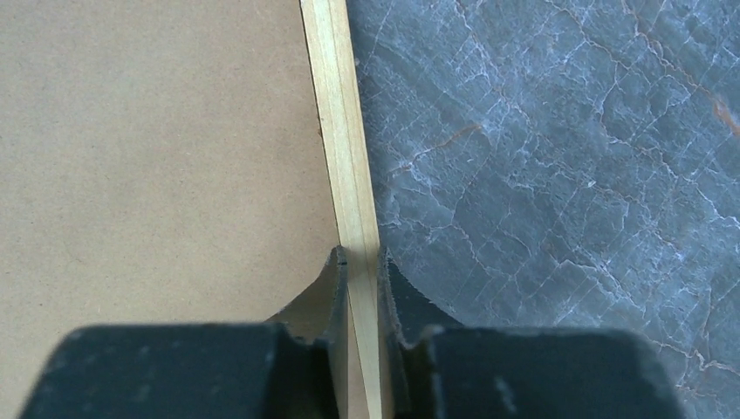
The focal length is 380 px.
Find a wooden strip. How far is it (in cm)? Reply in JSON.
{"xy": [338, 45], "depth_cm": 12.8}
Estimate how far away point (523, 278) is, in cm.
17.4
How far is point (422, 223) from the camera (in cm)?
16.3
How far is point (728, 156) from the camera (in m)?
0.17
